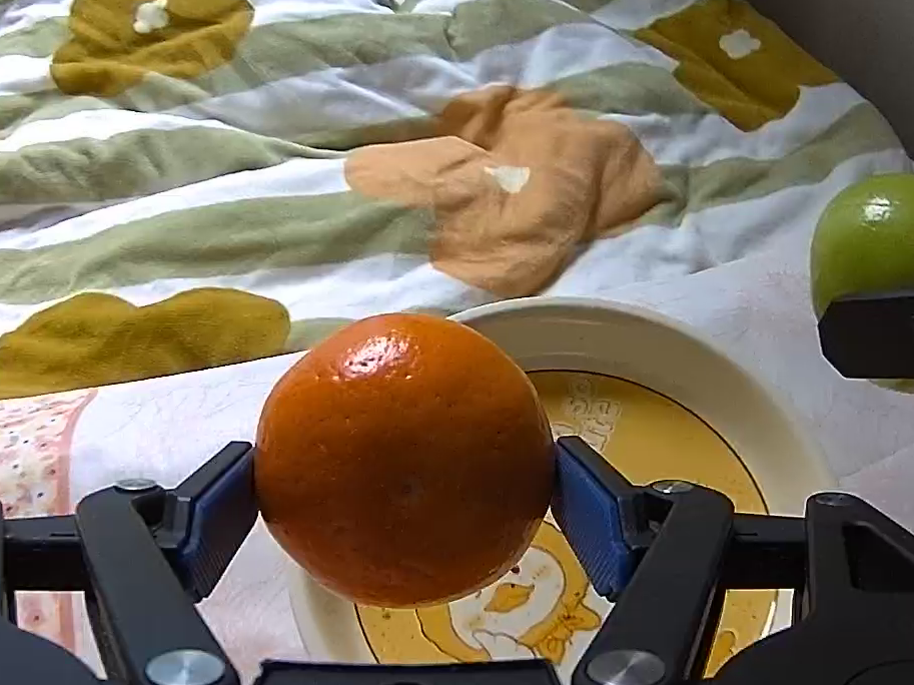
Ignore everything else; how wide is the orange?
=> 0.055 m
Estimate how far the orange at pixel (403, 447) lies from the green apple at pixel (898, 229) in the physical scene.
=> 0.118 m
